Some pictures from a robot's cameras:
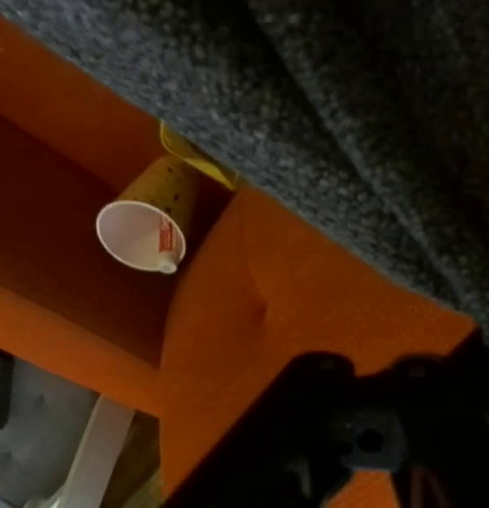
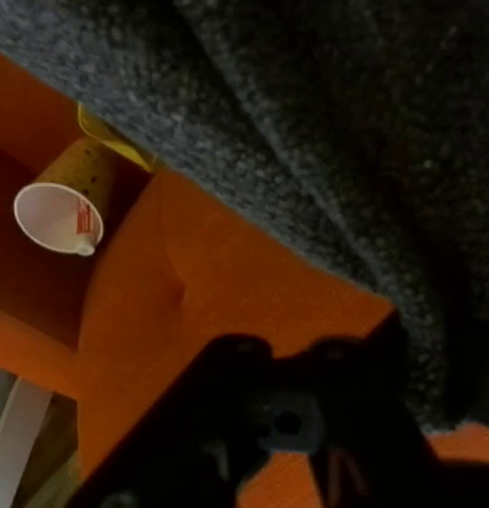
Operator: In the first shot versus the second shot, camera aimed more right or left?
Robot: Left.
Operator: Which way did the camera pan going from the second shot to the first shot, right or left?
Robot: Left.
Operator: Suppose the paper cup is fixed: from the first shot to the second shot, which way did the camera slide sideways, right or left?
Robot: Right.
